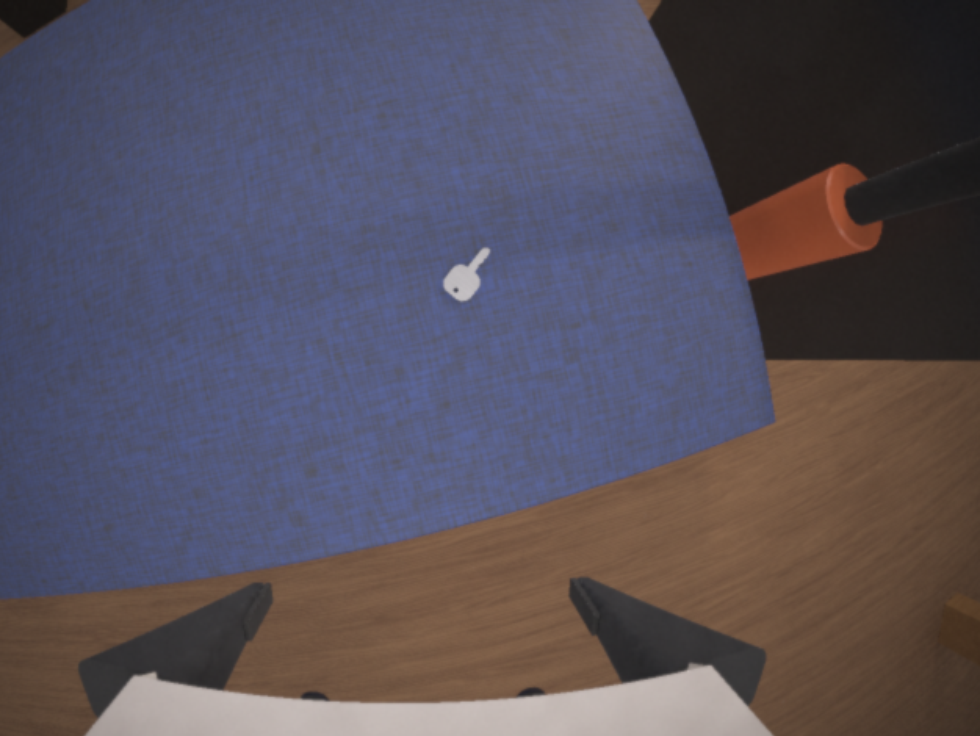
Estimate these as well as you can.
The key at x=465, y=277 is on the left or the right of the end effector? right
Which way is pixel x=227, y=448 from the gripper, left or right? left
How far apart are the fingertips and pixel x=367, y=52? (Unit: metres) 0.422 metres
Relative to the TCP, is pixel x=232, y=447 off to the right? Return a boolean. false
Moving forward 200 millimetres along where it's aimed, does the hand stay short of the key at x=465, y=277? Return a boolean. true
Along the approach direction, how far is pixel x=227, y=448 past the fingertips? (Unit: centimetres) 26.1 centimetres
